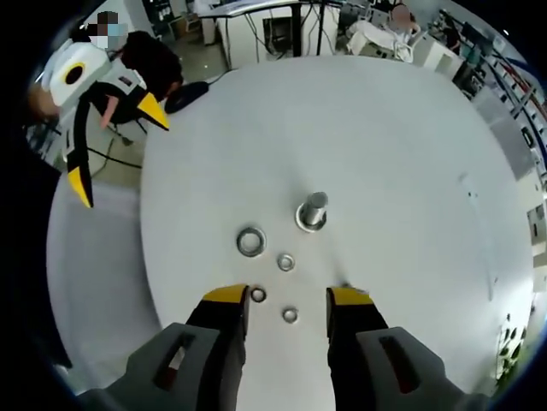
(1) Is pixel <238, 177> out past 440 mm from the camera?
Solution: No.
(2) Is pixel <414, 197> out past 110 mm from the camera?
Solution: Yes.
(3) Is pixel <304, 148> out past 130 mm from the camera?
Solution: Yes.
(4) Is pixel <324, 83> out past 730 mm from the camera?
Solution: No.
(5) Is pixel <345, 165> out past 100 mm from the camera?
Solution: Yes.
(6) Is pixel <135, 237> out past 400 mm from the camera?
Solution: No.
